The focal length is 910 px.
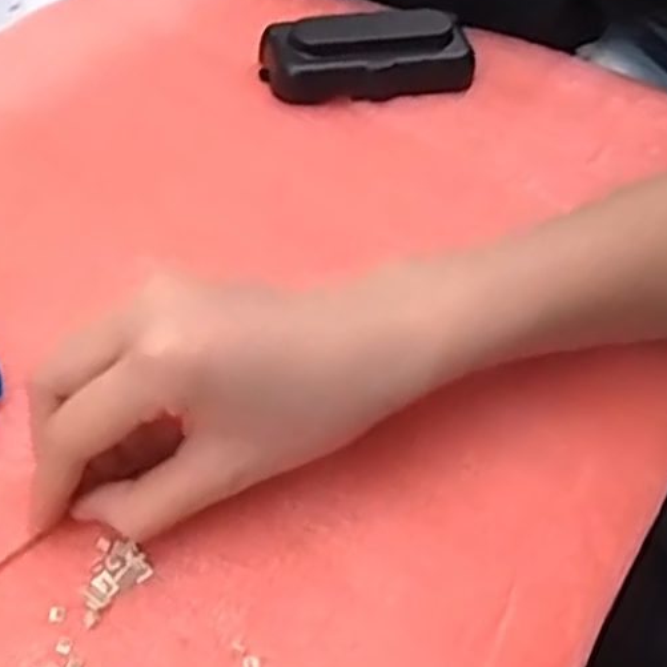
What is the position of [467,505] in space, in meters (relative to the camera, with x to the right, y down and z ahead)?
(0.047, 0.060, 0.337)

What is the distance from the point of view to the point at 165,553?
0.309 m

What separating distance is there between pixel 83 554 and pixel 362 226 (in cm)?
18.6

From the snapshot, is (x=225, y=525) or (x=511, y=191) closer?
(x=225, y=525)

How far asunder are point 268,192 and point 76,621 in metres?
0.204

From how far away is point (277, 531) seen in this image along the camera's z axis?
1.050 ft

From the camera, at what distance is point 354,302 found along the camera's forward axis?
31.2 centimetres

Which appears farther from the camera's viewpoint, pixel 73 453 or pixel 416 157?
pixel 416 157

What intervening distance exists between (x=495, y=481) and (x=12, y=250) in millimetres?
214

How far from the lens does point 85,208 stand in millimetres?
392

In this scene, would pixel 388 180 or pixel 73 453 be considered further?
pixel 388 180

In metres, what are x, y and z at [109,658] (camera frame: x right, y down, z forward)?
(-0.070, 0.100, 0.288)

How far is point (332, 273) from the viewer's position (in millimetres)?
392

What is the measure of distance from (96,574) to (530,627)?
14.2cm

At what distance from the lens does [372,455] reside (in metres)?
0.343

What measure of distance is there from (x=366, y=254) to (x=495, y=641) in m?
0.164

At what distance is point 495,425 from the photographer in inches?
14.05

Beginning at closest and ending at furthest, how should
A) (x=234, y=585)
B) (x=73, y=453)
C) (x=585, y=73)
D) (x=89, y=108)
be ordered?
(x=73, y=453) < (x=234, y=585) < (x=89, y=108) < (x=585, y=73)

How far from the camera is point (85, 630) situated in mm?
291

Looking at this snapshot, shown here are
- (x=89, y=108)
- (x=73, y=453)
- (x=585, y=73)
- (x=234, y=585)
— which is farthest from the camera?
(x=585, y=73)

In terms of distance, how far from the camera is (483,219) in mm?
420

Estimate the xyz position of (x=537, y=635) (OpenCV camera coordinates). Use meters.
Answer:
(0.065, 0.097, 0.313)
